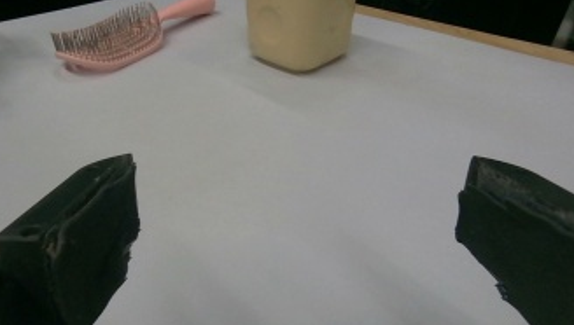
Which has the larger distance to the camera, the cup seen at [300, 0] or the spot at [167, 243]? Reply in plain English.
Of the cup seen at [300, 0] and the spot at [167, 243], the camera is farther from the cup seen at [300, 0].
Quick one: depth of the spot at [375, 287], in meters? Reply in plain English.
The spot at [375, 287] sits 0.178 m from the camera.
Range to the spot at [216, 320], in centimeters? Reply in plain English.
The camera is separated from the spot at [216, 320] by 16.3 cm.
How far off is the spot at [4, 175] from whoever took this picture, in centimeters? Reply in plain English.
Seen from the camera, the spot at [4, 175] lies at a depth of 23.4 cm.
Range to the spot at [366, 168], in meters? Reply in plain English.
In camera coordinates, the spot at [366, 168] has a depth of 0.246 m.
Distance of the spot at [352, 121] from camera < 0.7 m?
Yes
